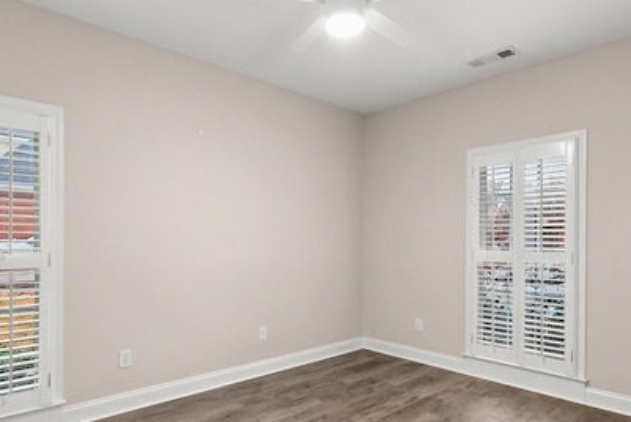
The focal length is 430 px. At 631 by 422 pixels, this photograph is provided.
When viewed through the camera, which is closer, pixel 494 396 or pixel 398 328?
pixel 494 396

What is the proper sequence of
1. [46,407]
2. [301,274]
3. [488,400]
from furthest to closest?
[301,274], [488,400], [46,407]

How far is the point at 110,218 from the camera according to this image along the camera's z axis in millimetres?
3100

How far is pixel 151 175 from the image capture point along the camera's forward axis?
3.33 metres

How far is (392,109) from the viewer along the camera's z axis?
4846mm

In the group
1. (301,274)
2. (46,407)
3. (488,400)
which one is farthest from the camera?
(301,274)

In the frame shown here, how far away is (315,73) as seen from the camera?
12.9ft

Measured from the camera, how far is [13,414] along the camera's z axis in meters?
2.59

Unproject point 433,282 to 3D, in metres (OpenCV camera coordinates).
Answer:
(1.20, 0.73, 4.33)

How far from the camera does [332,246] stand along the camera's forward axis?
472cm

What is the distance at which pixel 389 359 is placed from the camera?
4.41 meters

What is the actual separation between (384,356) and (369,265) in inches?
40.5

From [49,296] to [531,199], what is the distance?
369 cm

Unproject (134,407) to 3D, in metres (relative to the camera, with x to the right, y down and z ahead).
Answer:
(-1.32, 1.44, 3.10)

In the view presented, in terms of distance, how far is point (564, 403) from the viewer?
3.19 meters

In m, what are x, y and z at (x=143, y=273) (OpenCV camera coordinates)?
(-1.28, 0.48, 3.24)

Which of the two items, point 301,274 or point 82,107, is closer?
point 82,107

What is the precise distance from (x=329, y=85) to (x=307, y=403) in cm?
285

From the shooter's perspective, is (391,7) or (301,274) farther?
(301,274)

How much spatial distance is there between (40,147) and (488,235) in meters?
3.56

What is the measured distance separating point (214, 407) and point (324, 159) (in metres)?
2.66

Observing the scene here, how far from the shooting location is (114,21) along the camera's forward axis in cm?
304

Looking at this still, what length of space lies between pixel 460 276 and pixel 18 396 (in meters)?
3.58
